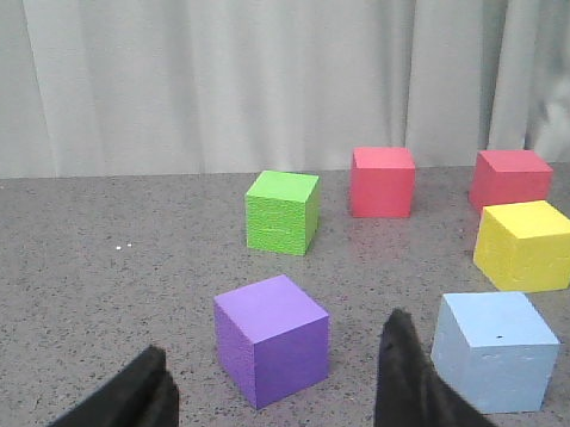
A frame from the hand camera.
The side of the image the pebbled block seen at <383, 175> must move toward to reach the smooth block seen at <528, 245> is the right.
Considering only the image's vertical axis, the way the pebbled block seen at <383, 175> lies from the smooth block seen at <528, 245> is up.
